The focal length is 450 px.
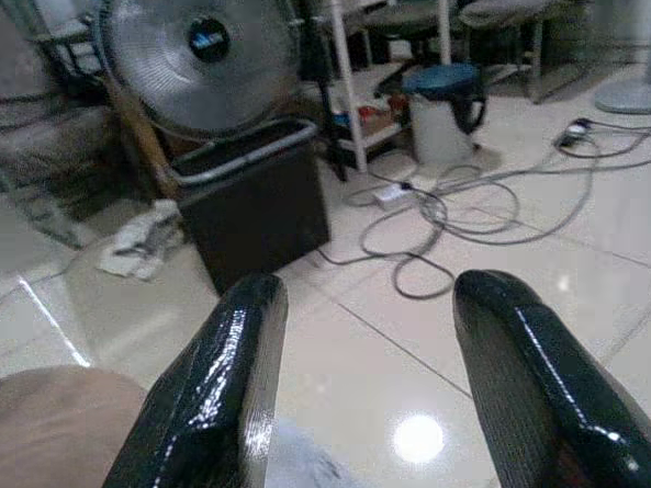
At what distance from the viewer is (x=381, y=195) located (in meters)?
1.375

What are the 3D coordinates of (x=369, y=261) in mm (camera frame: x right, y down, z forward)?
(115, 47, 1169)

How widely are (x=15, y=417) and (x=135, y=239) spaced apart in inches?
37.04

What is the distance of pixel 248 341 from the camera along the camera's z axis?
6.9 cm

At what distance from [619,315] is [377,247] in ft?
1.887

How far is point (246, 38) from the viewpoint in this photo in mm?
1040

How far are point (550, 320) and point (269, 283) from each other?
0.052 m

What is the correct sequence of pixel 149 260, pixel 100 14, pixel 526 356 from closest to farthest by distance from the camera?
pixel 526 356 → pixel 100 14 → pixel 149 260

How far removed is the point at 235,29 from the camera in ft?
3.353

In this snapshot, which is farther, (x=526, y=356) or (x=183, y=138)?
(x=183, y=138)

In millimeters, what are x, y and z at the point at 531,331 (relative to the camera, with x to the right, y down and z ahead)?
(33, 14, 70)

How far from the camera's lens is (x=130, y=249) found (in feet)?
4.544

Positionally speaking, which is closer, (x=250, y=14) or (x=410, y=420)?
(x=410, y=420)

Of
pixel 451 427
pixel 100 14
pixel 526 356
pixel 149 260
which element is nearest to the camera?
pixel 526 356

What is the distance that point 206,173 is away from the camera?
3.469ft

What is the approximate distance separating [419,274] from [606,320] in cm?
40.0

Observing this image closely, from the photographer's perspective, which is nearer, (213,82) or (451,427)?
(451,427)

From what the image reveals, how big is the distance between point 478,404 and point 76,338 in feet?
4.205

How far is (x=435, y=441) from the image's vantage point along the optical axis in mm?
752

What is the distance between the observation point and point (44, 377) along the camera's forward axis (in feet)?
1.852

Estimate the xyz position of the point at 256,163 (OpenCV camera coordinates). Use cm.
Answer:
(-16.6, -19.3, 109.1)

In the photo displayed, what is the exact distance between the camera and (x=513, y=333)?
0.072 metres

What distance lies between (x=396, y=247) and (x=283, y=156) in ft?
1.242
